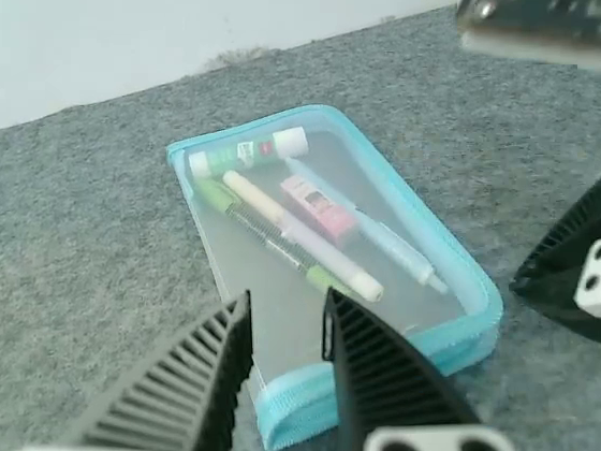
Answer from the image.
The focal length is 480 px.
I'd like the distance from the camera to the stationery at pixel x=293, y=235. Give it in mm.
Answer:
Its depth is about 260 mm.
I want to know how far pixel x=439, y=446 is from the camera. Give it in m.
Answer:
Approximately 0.073 m.
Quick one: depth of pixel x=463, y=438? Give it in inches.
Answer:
Approximately 3.0 in.
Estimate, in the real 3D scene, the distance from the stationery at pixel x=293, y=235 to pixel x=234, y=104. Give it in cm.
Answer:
It's about 15.6 cm.
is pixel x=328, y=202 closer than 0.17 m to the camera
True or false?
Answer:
false
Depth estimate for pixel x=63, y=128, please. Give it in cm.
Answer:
Pixel x=63, y=128 sits about 37.8 cm away.
